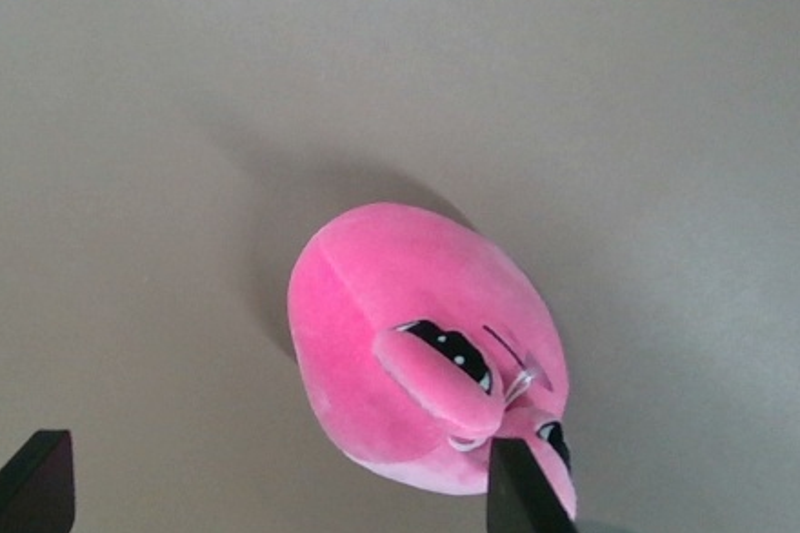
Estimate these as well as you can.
How much left-right adjustment before the fingers are lined up with the pink toy?

right 5.5 cm

The pink toy: how far in front of the fingers, along the direction the hand points?

15.1 cm

